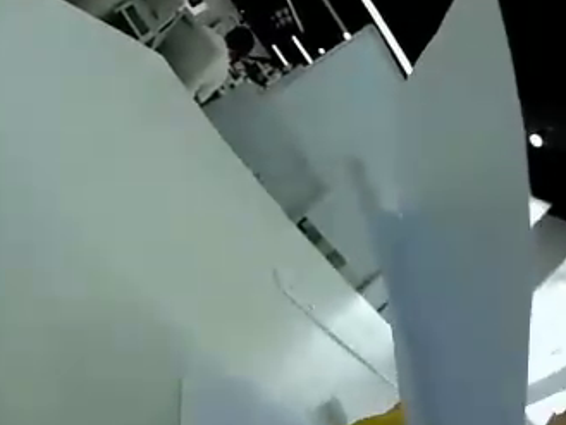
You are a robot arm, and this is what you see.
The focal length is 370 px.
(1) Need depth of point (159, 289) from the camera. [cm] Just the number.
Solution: 22.3
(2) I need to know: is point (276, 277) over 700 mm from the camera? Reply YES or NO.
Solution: NO
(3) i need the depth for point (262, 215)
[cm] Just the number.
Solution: 71.5
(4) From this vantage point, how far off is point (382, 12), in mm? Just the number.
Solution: 3886
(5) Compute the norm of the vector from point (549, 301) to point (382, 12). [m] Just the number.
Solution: 3.756
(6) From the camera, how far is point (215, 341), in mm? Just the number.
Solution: 233
